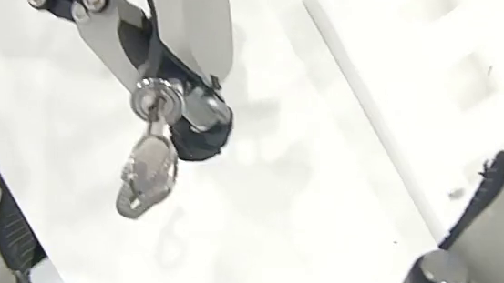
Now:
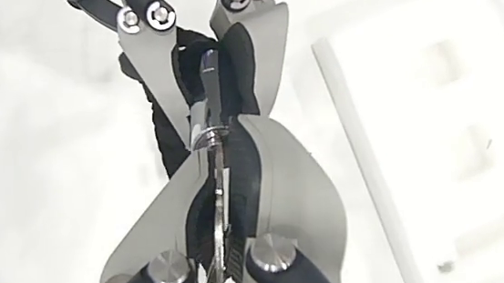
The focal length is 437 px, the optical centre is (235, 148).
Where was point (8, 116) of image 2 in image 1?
[41, 110]
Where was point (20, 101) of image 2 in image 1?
[49, 95]
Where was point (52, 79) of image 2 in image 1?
[72, 71]
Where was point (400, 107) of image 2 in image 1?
[395, 48]
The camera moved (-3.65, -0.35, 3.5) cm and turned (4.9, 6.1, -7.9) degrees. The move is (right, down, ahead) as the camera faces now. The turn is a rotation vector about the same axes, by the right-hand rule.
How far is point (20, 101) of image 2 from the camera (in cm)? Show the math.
Match in image 1: (49, 95)
Lens distortion: small
Without the rotation = (49, 95) rotated by (-4.9, -6.1, 7.9) degrees = (1, 101)
Shift in x = 1 - 20 = -19 px
Pixels from centre = 1 - 235 = -234 px
Depth = (focal length * move right - pixels from centre * move ahead) / shift = (437 * (-3.65) - (-234) * 3.5) / (-19) = (-1595.05 - (-819)) / (-19) = -776.05 / (-19) = 40.8 cm
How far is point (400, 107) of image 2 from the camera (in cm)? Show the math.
Match in image 1: (395, 48)
Lens distortion: small
Without the rotation = (395, 48) rotated by (-4.9, -6.1, 7.9) degrees = (351, 108)
Shift in x = 351 - 400 = -49 px
Pixels from centre = 351 - 235 = 116 px
Depth = (focal length * move right - pixels from centre * move ahead) / shift = (437 * (-3.65) - 116 * 3.5) / (-49) = (-1595.05 - 406) / (-49) = -2001.05 / (-49) = 40.8 cm
